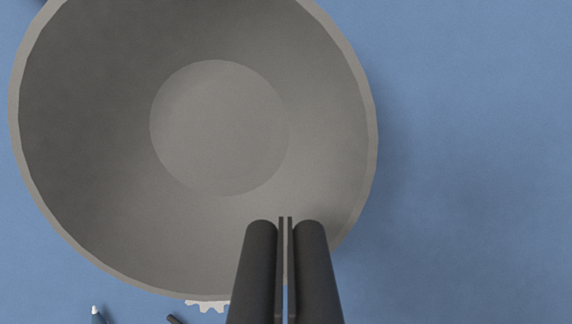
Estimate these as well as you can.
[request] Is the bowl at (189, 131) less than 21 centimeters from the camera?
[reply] Yes.
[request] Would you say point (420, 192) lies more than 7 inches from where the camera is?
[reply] No.
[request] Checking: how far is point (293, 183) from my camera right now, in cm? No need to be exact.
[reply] ~13 centimeters.
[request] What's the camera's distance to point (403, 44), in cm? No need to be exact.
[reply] ~12 centimeters.
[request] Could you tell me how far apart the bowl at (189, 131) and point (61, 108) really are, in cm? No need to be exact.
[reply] ~4 centimeters.
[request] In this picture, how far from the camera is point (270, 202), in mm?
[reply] ~131 millimeters.
